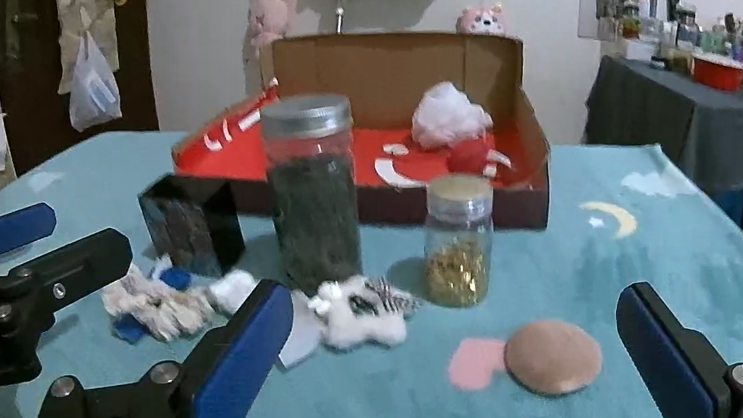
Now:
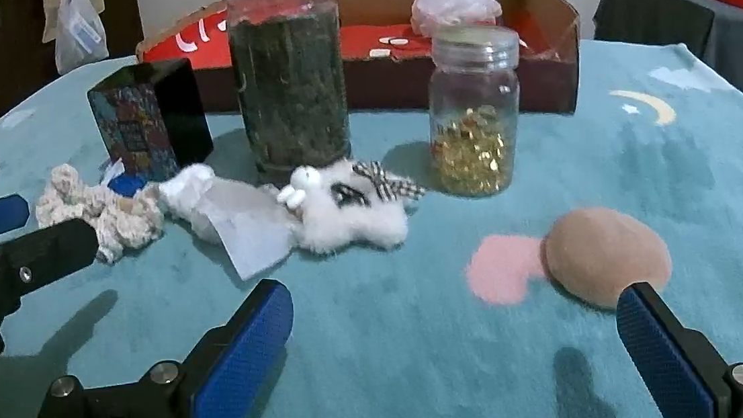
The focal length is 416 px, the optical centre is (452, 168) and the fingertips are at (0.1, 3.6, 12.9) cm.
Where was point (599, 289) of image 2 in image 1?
[543, 382]
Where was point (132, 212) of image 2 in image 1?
[189, 306]
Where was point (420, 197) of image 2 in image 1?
[415, 308]
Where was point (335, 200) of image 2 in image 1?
[352, 309]
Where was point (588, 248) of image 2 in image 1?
[537, 353]
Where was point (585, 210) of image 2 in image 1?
[539, 321]
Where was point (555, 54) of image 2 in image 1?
[529, 185]
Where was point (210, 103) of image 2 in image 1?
[239, 205]
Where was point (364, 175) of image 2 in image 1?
[373, 290]
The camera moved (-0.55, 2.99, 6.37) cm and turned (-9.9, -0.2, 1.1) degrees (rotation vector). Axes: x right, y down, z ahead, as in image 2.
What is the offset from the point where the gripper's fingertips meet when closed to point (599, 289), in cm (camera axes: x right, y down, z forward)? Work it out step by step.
Match in image 1: (543, 382)
Lens distortion: significant, but it mostly cancels in the depth
With the camera's turn undone = (543, 382) rotated by (9.9, 0.2, -1.1) degrees = (541, 296)
Parallax in x = 541 - 599 = -58 px
Pixels from centre = 541 - 452 = 89 px
Depth = (focal length * move right - pixels from centre * move ahead) / parallax = (416 * (-0.55) - 89 * 6.37) / (-58) = (-228.8 - 566.93) / (-58) = -795.73 / (-58) = 13.7 cm
Right of the camera ≈ 5.3 cm
Down from the camera ≈ 4.3 cm
Offset = (right, down, depth) - fingertips = (5.3, 4.3, 13.7) - (0.1, 3.6, 12.9) = (5.2, 0.7, 0.8) cm
If I closed now, would that point be between the fingertips? no
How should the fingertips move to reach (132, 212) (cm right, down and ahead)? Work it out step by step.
Match in image 1: (189, 306)
Lens distortion: too large to triangulate
Depth by eye ≈ 16.0 cm
Right of the camera ≈ -15.8 cm
Down from the camera ≈ 2.2 cm
Offset = (right, down, depth) - fingertips = (-15.8, 2.2, 16.0) - (0.1, 3.6, 12.9) = (-15.9, -1.4, 3.1) cm
If I closed now, would that point be between the fingertips? no
